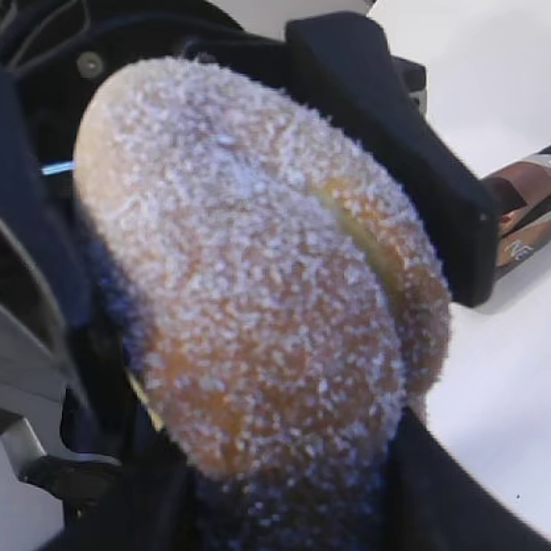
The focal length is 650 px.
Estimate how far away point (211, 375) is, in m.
0.084
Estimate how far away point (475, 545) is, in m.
0.072
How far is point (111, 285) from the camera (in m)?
0.092
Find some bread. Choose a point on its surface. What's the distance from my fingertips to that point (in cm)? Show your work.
Where the fingertips would meet: at (287, 414), depth ≈ 12.1 cm
Bread: at (266, 264), depth ≈ 8.6 cm
Forward = object depth - fingertip depth = 8.6 - 12.1 = -3.5 cm
Right of the fingertips ≈ -0.2 cm
Down from the fingertips ≈ -2.7 cm
Straight-line distance = sqrt(forward^2 + right^2 + down^2) = sqrt((-3.5)^2 + (-0.2)^2 + (-2.7)^2) = 4.4 cm
